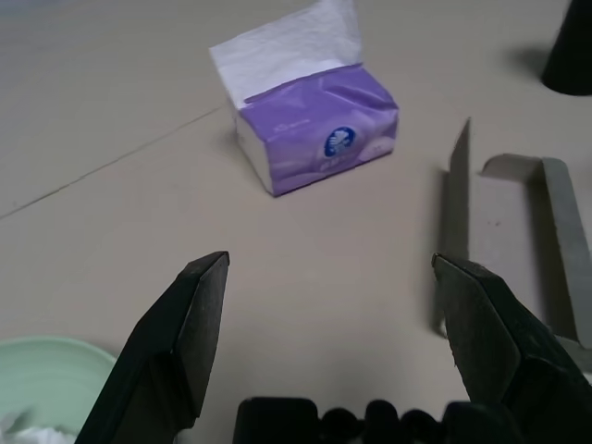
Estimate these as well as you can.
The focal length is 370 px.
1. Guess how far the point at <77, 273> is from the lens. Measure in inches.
Somewhere near 10.7 inches.
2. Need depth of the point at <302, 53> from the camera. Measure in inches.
The point at <302, 53> sits about 11.2 inches away.
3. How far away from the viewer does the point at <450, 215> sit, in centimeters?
Estimated at 25.7 centimeters.
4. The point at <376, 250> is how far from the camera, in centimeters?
Somewhere near 26.3 centimeters.
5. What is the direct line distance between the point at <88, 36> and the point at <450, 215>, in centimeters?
Straight line: 62.8 centimeters.
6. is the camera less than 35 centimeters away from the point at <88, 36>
no
